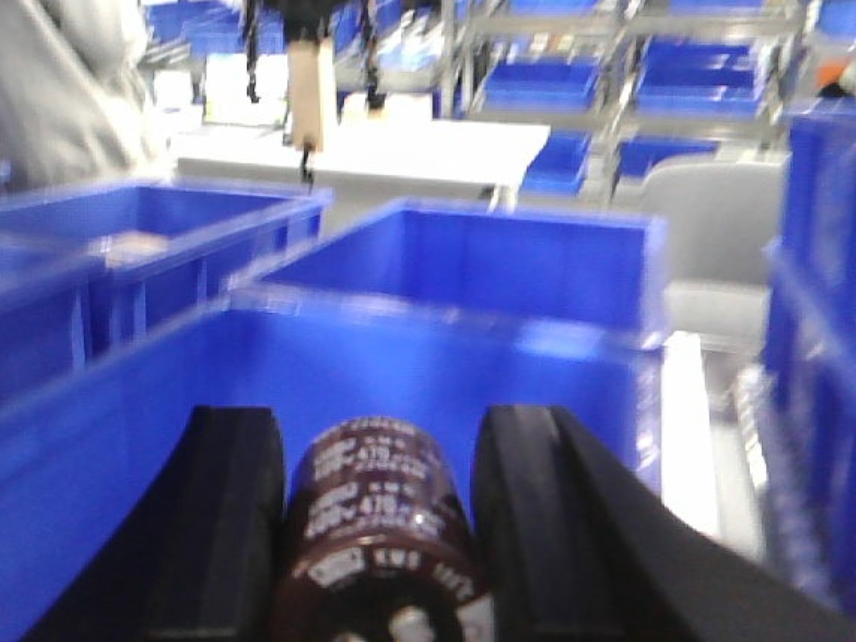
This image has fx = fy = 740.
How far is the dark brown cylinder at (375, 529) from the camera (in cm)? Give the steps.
Physical span ≈ 2.7 cm
Opposite edges: (285, 529), (469, 529)
Span in pixels = 469 − 285 = 184 px
Depth = focal length × physical span ÷ span in pixels = 740 × 2.7 ÷ 184 = 10.9 cm
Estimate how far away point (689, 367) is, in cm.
92.7
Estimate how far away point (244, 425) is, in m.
0.112
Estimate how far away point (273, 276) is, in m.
0.646
